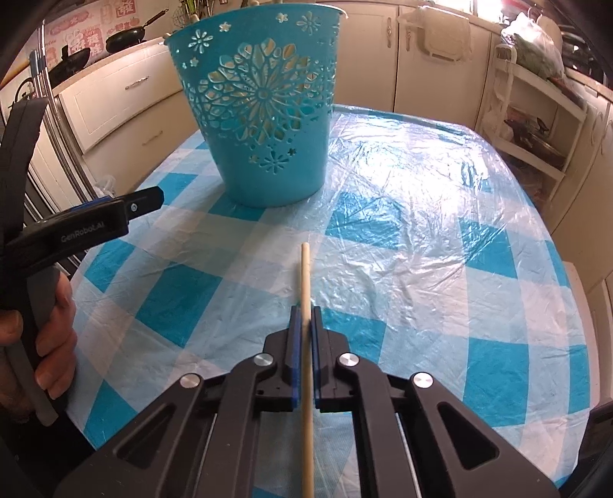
1. Which is further off, the teal cut-out bucket at <268, 115> or the checked tablecloth at <422, 230>?
The checked tablecloth.
2. What distance is pixel <301, 154> from the camera at?
16cm.
3. Estimate the camera's range to the thin wooden stick at <305, 284>.
14cm.
4. depth of pixel <214, 294>
15cm.
5. How far is pixel <436, 152> from where the picture was taken?
25cm.
6. Depth ordering question: pixel <495, 192> in front of pixel <241, 123> relative to the camera? (yes/no)
No.
